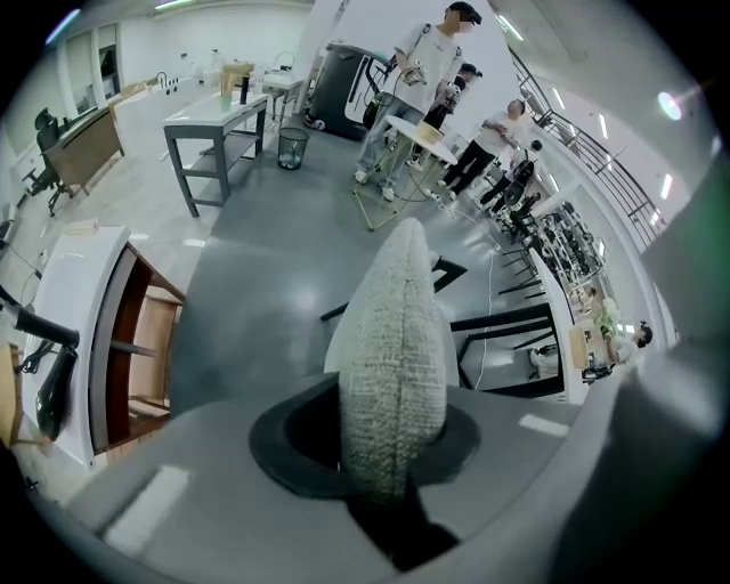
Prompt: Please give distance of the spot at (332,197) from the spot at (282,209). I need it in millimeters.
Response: 404 mm.

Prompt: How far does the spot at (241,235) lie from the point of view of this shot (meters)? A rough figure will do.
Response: 0.82 m.

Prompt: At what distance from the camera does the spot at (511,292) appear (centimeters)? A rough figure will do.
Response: 197 cm.

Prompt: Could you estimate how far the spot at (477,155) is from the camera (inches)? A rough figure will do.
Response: 70 in.

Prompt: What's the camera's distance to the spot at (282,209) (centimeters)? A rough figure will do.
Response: 99 cm.

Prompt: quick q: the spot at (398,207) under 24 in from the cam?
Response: No.

